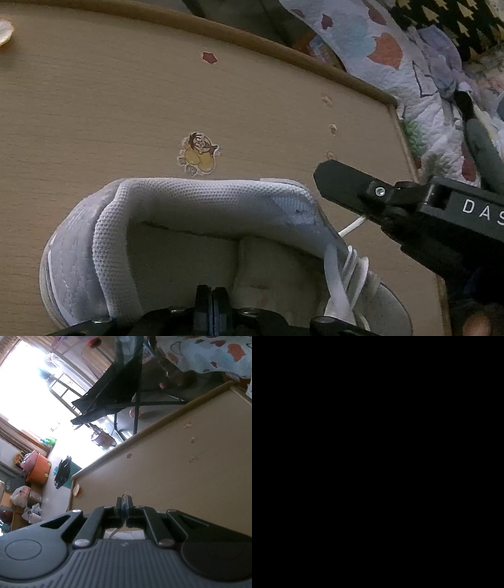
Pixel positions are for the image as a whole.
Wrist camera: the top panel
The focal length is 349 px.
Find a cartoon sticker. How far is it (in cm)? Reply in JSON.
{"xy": [197, 154], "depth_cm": 20.9}
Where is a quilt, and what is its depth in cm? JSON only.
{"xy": [343, 15], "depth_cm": 73.0}
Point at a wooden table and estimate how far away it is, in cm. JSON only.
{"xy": [86, 102], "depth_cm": 18.8}
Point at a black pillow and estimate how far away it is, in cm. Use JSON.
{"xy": [449, 10], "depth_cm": 77.0}
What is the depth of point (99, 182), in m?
0.175
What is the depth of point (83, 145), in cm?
17.8
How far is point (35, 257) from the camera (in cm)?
14.6
